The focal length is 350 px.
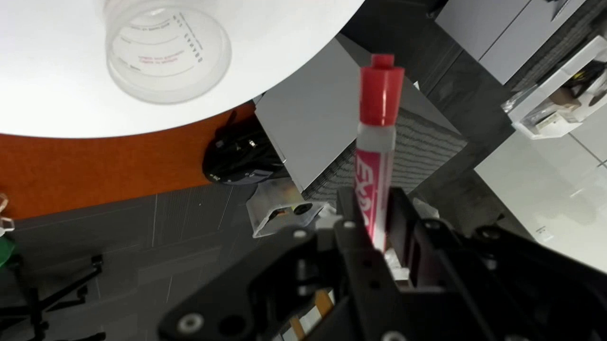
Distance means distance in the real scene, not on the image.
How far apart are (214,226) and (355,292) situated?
100.03 inches

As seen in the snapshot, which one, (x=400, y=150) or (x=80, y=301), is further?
(x=80, y=301)

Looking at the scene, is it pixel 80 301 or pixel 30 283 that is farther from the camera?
pixel 80 301

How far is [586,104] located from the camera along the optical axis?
1.387m

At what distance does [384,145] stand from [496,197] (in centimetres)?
438.6

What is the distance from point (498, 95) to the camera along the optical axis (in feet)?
9.177

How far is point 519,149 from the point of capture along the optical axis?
11.688ft

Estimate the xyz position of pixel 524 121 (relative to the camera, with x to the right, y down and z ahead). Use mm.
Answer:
(903, -207, 1442)

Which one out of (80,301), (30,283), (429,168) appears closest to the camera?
(429,168)

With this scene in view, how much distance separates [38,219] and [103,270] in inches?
31.00

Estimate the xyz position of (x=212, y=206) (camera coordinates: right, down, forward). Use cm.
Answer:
(-61.1, 22.7, 226.2)

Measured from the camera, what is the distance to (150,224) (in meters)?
2.089

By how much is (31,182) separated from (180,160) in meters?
0.588

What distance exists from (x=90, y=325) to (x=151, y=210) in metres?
1.668

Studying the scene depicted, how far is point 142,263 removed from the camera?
2.456 meters

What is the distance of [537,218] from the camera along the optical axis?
11.429 feet

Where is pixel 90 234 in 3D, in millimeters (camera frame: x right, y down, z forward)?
(-1164, 340, 1884)

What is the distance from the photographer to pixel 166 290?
3.081m

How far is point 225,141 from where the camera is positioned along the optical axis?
1.662 metres

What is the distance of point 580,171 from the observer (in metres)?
3.195

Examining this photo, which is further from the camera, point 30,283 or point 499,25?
point 30,283

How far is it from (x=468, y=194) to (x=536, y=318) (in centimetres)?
457.5

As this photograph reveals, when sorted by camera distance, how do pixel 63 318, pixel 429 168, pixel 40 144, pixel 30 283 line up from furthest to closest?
pixel 63 318 → pixel 30 283 → pixel 429 168 → pixel 40 144
